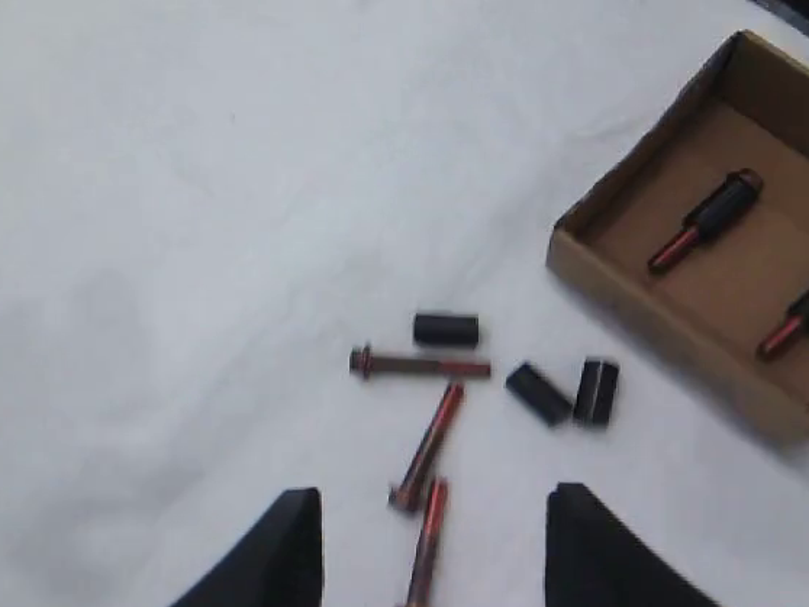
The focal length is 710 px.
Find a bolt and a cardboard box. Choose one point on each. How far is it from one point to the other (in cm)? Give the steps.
Bolt: pixel (406, 499), depth ≈ 33.9 cm
Cardboard box: pixel (754, 109), depth ≈ 37.3 cm
Gap across the image ≈ 26.6 cm
Depth gap = 37.3 - 33.9 = 3.4 cm
Straight-line distance = √(gap across the image² + depth gap²) = √(26.6² + 3.4²) = 26.8 cm
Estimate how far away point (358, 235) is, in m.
0.388
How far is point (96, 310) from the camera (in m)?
0.386
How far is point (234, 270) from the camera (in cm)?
38.4
